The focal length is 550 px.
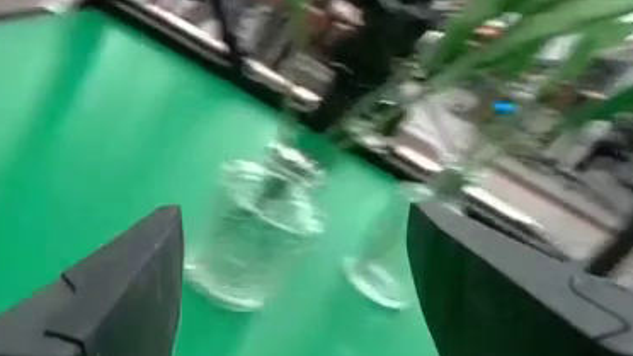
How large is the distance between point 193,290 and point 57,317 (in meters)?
0.292

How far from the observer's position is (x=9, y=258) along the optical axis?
27.8 cm

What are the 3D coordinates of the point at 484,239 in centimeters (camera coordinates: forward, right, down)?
(9.5, 2.6, 1.0)

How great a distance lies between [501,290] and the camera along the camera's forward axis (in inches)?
3.11

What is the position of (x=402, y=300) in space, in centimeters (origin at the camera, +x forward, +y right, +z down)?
(46.3, 6.6, 9.7)

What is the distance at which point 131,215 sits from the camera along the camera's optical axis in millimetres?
369

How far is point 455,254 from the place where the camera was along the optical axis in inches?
3.54

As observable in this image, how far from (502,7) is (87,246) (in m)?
0.268

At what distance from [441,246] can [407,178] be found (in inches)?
26.74

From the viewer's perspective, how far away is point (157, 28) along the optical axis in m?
0.739

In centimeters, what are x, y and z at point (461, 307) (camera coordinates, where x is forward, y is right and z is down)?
(8.8, 2.1, 1.9)

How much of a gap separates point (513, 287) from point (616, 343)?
1.5 cm

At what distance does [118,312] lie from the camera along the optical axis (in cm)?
6.8

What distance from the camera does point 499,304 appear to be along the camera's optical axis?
79 mm

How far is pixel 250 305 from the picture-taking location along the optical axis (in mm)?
349

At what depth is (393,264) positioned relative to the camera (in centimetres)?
46.0
